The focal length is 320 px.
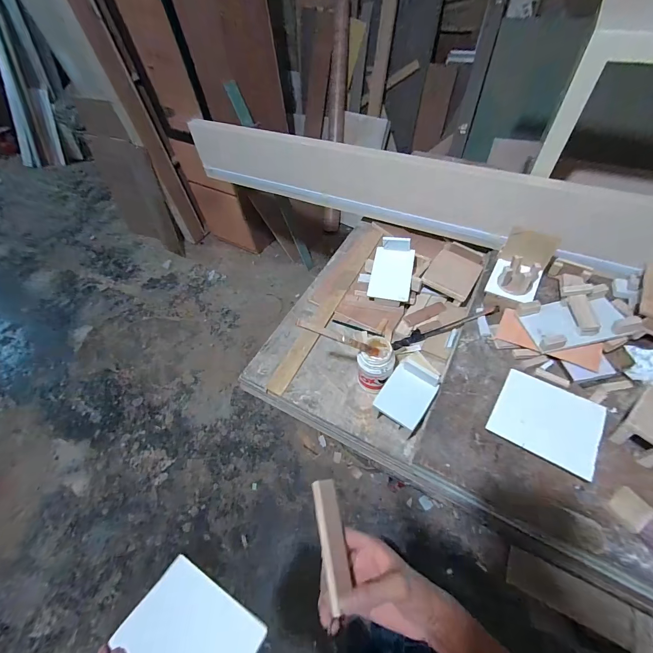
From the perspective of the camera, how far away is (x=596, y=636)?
1.00 metres

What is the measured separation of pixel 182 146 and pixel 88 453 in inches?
68.89

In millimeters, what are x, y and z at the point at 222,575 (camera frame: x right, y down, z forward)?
(-392, 942, 1196)

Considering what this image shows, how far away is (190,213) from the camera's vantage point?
2190 mm

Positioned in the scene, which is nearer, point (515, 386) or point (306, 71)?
point (515, 386)

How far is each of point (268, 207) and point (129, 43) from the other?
97.1cm

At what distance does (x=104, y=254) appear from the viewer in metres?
2.35

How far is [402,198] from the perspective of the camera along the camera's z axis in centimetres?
119.4

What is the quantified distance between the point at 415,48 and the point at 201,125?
1.64 m

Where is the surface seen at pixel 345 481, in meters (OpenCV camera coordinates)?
(0.080, 0.661, 1.350)

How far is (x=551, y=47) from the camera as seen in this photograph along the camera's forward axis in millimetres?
1896

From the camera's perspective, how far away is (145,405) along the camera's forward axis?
5.392 feet

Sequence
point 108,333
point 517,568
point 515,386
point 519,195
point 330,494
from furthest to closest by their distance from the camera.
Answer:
point 108,333 > point 517,568 > point 519,195 > point 515,386 > point 330,494

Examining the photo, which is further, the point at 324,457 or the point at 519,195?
the point at 324,457

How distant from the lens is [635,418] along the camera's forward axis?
1.795 feet

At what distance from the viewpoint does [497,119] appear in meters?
1.92

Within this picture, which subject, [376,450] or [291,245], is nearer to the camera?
[376,450]

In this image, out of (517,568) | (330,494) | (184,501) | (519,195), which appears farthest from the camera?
(184,501)

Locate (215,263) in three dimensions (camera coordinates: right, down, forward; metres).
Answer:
(-0.813, -0.463, 2.317)

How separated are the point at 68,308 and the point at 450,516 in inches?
97.00

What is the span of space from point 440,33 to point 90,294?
2.82 meters

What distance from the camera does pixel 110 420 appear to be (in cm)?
158.0

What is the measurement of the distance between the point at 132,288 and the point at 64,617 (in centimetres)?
165.9
